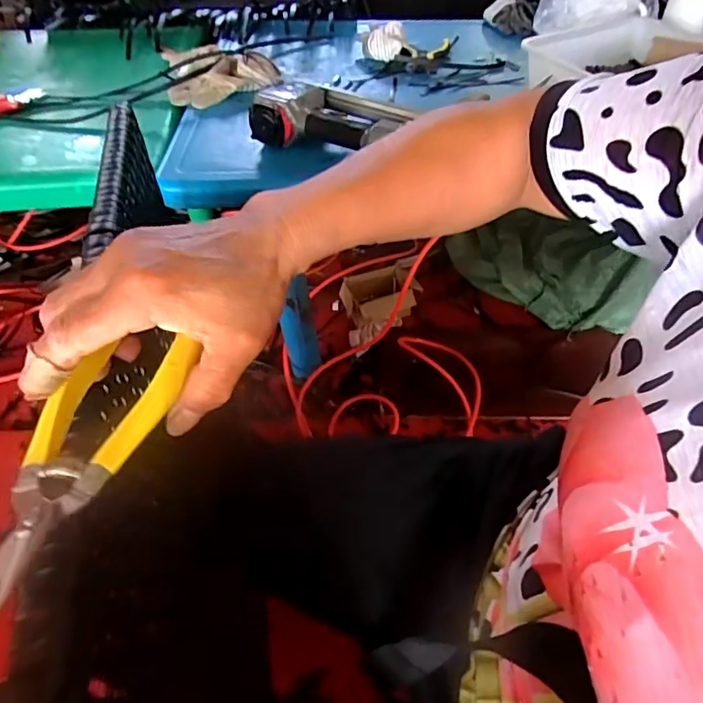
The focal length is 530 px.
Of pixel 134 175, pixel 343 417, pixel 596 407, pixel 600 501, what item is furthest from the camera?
pixel 343 417

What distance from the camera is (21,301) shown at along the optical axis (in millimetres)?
1228

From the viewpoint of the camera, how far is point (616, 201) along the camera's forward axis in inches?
10.72

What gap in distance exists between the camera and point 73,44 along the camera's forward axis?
961 millimetres

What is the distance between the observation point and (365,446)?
49.4 cm

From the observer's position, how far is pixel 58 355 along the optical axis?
9.23 inches

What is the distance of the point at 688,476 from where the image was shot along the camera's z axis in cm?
19.9

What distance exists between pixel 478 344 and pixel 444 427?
22.6 cm

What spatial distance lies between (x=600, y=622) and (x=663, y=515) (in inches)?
2.08

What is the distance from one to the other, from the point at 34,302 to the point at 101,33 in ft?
1.938

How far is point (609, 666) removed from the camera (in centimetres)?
21.0

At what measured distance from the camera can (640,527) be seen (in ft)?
0.694

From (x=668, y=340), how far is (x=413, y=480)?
0.832 ft

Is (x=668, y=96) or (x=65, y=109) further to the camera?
(x=65, y=109)

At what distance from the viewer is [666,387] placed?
0.226m

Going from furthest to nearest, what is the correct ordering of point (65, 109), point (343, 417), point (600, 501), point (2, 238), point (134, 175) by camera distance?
point (2, 238)
point (343, 417)
point (65, 109)
point (134, 175)
point (600, 501)

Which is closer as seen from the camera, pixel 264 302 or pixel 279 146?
pixel 264 302

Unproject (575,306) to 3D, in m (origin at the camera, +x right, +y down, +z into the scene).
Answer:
(0.476, -0.098, 1.071)

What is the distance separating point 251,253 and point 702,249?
0.692 ft

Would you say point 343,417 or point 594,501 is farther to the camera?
point 343,417

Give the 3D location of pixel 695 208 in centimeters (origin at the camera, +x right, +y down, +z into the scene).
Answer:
(16.8, -7.0, 23.8)

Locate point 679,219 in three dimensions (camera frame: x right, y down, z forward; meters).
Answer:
(0.169, -0.068, 0.252)

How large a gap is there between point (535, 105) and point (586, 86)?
0.036 metres
